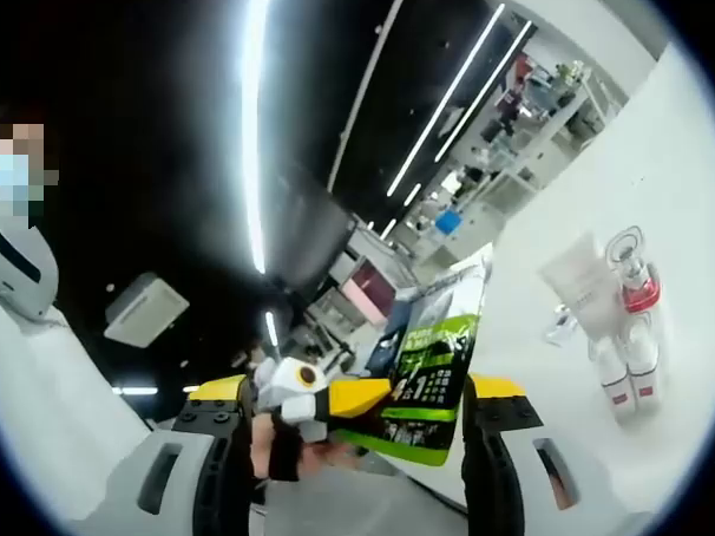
So how far away from us is the point at x=410, y=204 in this picture? Give it in feet.
16.9ft
what is distance between the point at x=410, y=204 and the point at x=461, y=137
Give it in feet.
6.0ft
How far do you reckon the point at x=392, y=143 is from the point at x=367, y=430? Give it in feet.
15.0ft
The point at x=392, y=143 is how far from the camera? Give it in feet.
13.3ft
What's the camera depth reading for the point at x=187, y=221? Give it in feet.
7.0ft
